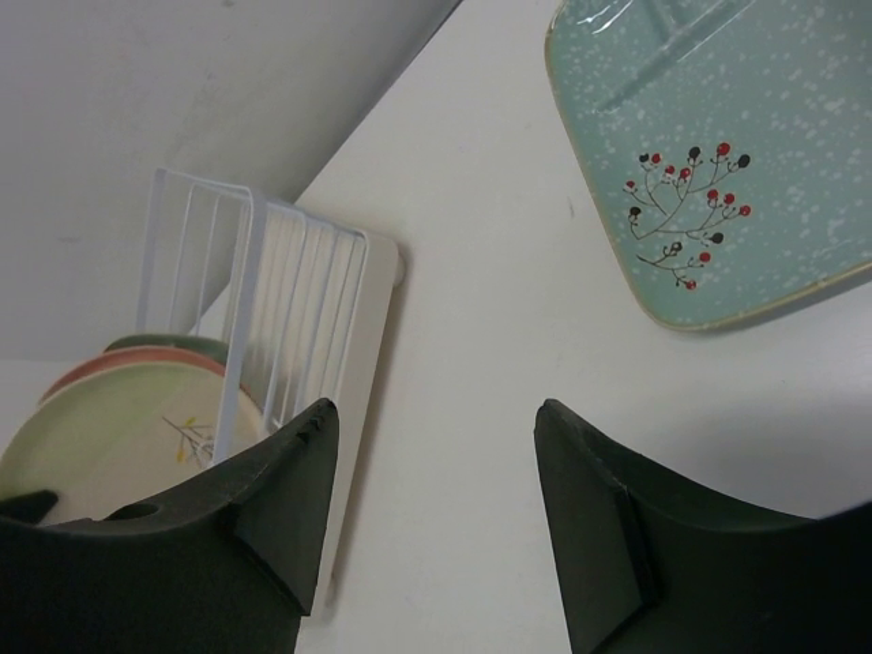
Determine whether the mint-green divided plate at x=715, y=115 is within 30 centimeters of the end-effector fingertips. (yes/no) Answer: yes
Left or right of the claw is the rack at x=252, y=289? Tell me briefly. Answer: Compared with the jaws, the rack at x=252, y=289 is off to the left.
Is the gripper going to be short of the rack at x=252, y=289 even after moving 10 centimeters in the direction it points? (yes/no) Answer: yes
